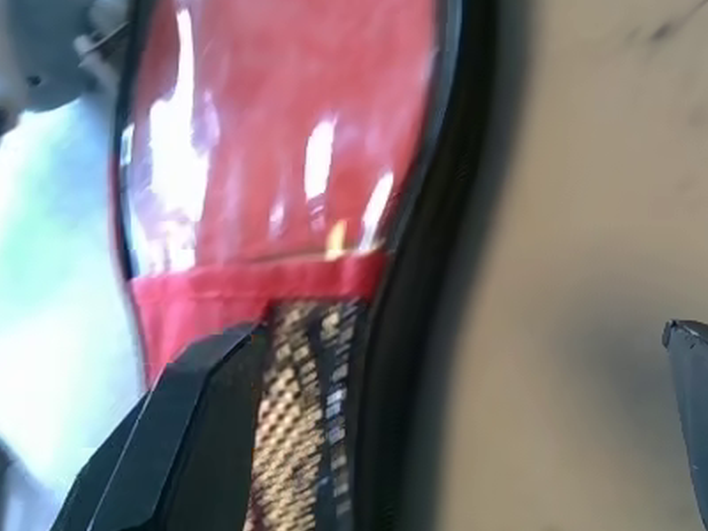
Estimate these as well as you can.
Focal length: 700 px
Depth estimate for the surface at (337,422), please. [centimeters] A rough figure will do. Somewhere near 19 cm.
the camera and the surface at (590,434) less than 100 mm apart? no
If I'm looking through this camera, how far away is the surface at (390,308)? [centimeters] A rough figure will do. It's roughly 18 cm from the lens.
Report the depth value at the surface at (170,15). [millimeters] 296 mm.
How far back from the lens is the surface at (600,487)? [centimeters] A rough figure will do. Its depth is about 16 cm.
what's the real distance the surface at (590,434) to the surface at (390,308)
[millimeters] Roughly 59 mm.
